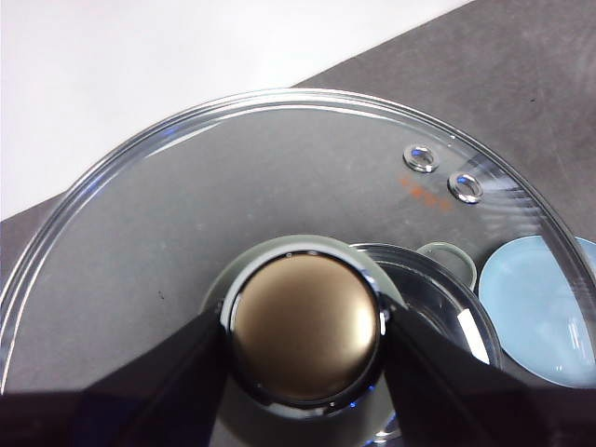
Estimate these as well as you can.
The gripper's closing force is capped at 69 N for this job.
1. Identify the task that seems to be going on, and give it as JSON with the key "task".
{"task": "handling a clear round lid by its knob"}
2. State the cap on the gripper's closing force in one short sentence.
The closing force is capped at 69 N.
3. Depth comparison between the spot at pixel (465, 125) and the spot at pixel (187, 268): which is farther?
The spot at pixel (465, 125)
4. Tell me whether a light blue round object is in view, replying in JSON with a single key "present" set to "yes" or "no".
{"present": "yes"}
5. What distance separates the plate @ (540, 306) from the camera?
53.9 centimetres
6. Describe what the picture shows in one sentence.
A large, clear, round lid-like object with a brown-topped knob is seen from above over a dark grey surface, with two small shiny rings and several round items, one of them light blue, visible there.
